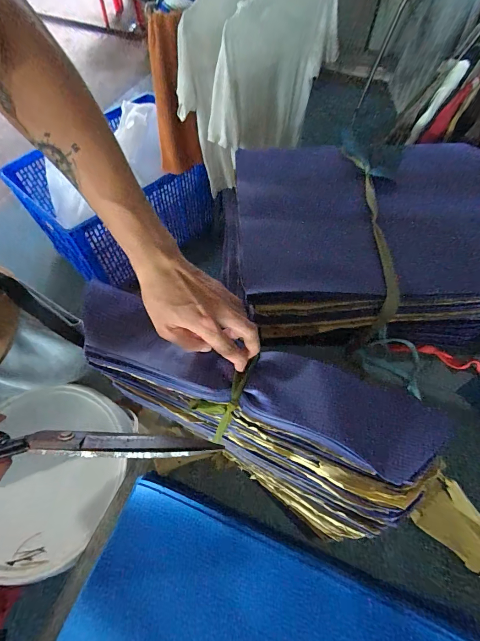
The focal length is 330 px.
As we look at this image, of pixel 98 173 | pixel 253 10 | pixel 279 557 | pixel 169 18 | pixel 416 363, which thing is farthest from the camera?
pixel 169 18

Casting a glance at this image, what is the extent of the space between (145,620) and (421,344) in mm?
584

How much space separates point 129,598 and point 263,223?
0.57 metres

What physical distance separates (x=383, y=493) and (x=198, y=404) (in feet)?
0.74

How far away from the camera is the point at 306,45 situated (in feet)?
3.12

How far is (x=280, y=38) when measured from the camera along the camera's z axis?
84.8cm

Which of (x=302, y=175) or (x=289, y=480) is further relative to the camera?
(x=302, y=175)

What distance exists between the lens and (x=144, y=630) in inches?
16.19

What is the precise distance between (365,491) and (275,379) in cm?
15.3

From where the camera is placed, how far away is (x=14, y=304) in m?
0.46

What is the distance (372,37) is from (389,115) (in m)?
1.06

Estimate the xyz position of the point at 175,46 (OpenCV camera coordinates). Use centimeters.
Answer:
(-17.7, -75.4, 90.3)

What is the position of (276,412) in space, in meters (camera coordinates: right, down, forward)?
(0.040, 0.101, 0.358)

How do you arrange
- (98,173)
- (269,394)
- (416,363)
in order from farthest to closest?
(416,363)
(269,394)
(98,173)

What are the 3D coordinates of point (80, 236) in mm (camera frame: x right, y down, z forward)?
(-599, -314, 1234)

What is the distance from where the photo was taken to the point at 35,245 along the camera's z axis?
2093 mm

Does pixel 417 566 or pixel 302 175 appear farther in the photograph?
pixel 302 175

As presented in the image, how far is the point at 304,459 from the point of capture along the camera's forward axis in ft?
1.23

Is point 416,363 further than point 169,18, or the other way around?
point 169,18

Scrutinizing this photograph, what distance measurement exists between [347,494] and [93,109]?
0.49m

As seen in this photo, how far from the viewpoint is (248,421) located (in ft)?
1.24

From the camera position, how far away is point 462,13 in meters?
0.88

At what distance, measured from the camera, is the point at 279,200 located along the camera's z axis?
58.3 cm
